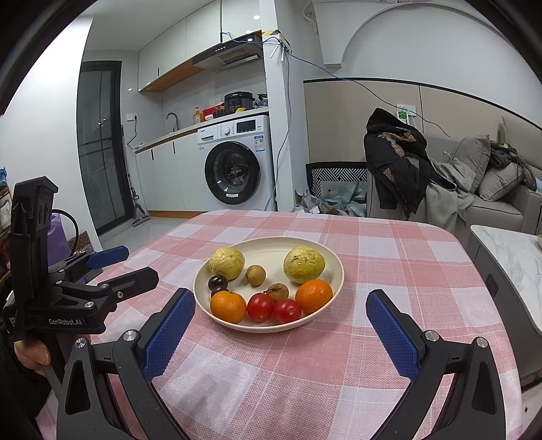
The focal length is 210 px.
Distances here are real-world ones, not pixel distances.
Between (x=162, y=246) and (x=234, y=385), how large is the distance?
37.7 centimetres

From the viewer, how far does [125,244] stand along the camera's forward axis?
157.9 centimetres

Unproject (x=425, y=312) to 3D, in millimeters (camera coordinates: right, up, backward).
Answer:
(174, -94, -192)

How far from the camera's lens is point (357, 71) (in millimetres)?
1301

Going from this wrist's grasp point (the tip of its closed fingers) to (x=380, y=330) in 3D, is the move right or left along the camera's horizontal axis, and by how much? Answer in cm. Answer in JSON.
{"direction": "right", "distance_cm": 4.8}

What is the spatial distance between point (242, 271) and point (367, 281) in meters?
0.183

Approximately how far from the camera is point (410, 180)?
2.736 ft

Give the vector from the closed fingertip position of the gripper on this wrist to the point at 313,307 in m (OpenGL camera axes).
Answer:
(0.033, -0.039, -0.074)

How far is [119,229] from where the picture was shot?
6.136 ft

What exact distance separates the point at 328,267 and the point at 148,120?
2.791 m

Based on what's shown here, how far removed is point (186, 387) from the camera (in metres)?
0.140

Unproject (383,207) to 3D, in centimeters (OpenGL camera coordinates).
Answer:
(52.2, 13.6, -95.9)

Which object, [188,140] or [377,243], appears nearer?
[377,243]

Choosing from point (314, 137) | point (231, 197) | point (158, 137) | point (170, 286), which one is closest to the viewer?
point (170, 286)

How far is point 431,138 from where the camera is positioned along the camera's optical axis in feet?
4.057

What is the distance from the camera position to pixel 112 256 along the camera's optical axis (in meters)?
0.190

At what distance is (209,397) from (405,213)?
1.065 metres

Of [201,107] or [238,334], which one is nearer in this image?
[238,334]

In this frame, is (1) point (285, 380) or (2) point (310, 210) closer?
(1) point (285, 380)

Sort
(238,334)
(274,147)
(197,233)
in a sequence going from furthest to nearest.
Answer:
(274,147), (197,233), (238,334)

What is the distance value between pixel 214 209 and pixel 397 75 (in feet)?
6.719

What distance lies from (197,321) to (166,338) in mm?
168

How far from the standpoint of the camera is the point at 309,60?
125.0cm

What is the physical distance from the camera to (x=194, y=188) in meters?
1.765

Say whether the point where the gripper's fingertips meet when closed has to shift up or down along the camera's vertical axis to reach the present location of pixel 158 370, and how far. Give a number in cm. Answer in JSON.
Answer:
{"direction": "down", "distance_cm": 1.9}

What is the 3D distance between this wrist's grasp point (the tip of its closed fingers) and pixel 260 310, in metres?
0.087

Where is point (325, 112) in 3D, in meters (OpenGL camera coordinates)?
(0.389, 1.057, -1.553)
